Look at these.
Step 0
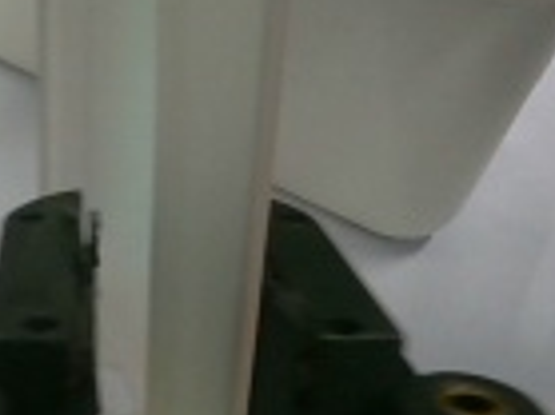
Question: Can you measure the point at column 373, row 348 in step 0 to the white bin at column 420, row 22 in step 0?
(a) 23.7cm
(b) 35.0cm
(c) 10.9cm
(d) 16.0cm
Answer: d

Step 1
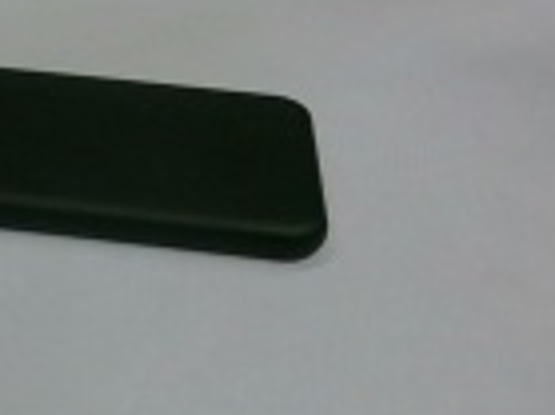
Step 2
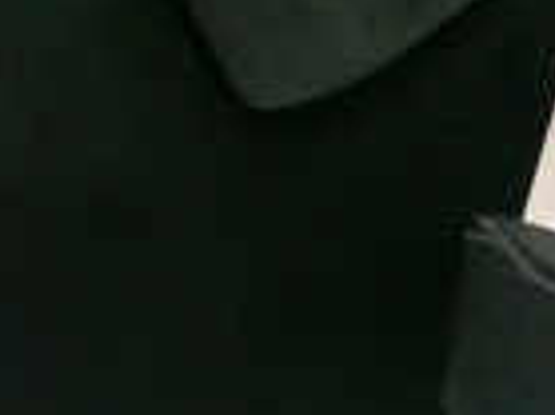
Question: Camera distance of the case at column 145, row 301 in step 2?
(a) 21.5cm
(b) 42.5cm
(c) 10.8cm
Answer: c

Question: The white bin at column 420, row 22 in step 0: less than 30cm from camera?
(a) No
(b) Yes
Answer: b

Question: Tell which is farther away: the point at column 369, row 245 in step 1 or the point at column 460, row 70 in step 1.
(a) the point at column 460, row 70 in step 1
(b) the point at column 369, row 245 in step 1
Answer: a

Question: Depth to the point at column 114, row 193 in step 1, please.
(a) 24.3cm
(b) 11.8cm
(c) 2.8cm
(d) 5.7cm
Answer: a

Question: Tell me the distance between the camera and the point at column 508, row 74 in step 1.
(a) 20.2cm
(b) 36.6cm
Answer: b

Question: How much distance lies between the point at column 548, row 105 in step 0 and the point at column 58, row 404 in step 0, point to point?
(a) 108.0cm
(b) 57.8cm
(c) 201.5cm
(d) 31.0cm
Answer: d

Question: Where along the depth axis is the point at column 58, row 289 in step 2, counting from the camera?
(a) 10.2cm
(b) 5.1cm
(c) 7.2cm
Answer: a

